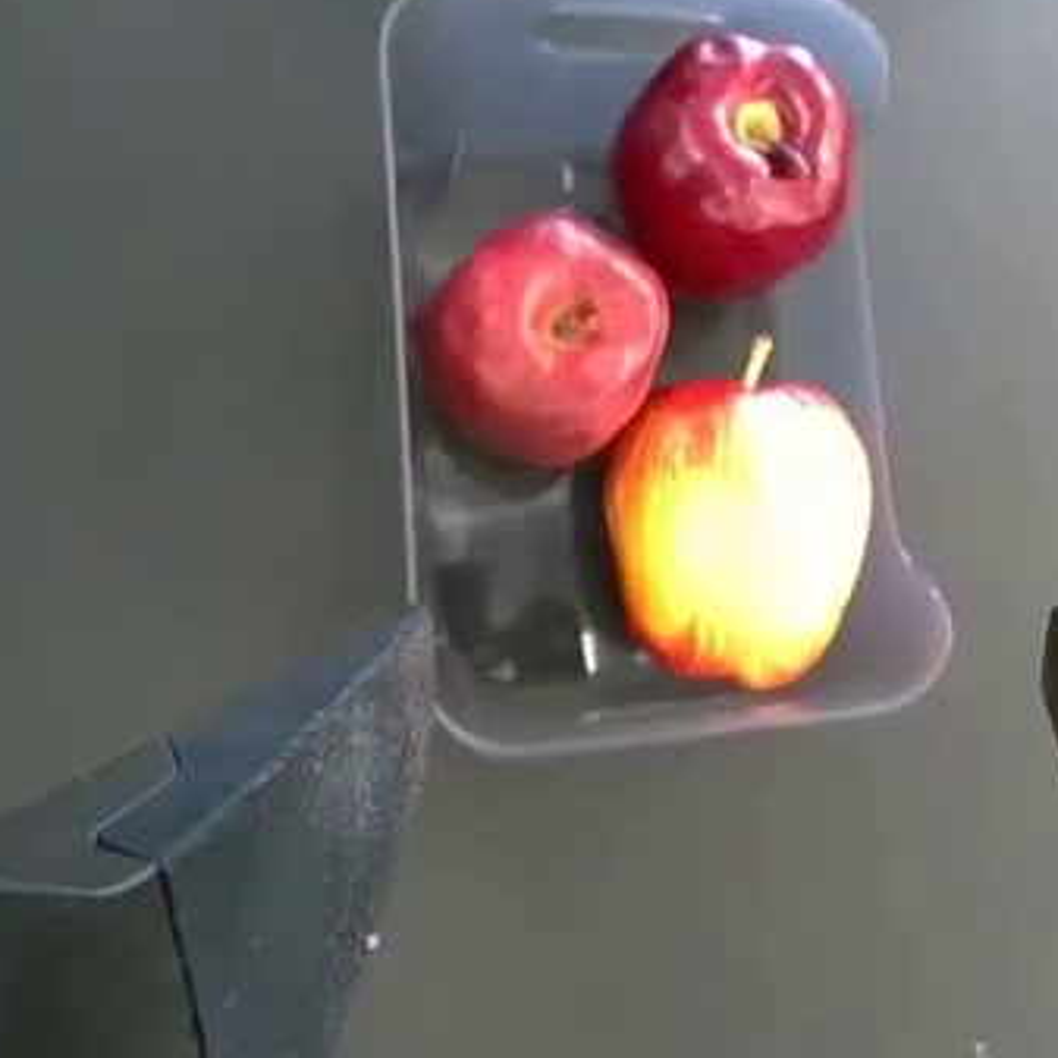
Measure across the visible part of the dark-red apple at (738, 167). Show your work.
True size ≈ 6.5 cm
Opposite edges: (658, 69), (811, 256)
Apparent size = sqrt((811 - 658)^2 + (256 - 69)^2) = 242 px
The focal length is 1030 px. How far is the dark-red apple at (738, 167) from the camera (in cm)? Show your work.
Distance from the camera = focal length * true size / apparent size = 1030 * 6.5 / 242 = 27.7 cm
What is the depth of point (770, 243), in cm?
27.9
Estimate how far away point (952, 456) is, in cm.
37.1
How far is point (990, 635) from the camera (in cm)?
37.0
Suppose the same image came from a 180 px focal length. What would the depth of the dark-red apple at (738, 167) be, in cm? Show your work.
Distance from the camera = focal length * true size / apparent size = 180 * 6.5 / 242 = 4.8 cm
